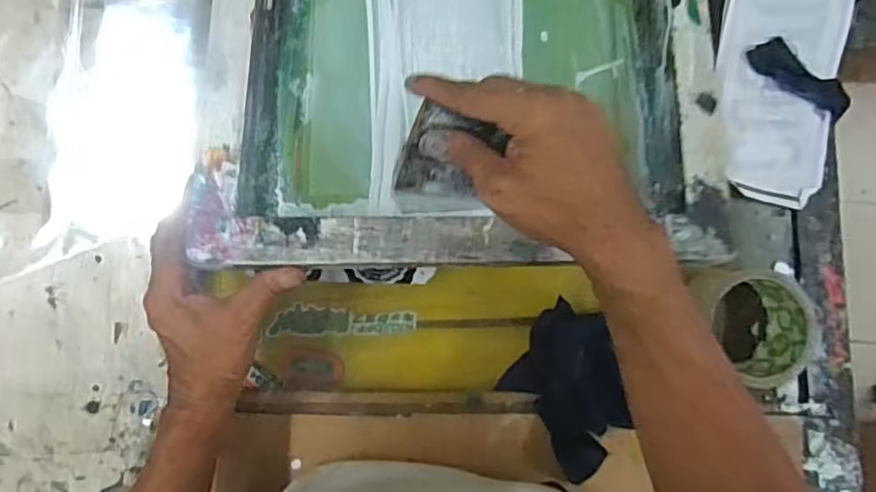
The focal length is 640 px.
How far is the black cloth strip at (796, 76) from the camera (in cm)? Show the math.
Edges: (754, 45), (846, 111)
Actual size ≈ 9.7 cm
Apparent size = √((846 - 754)² + (111 - 45)²) = 113 px
Distance from the camera = focal length · actual size / apparent size = 640 · 9.7 / 113 = 54.9 cm
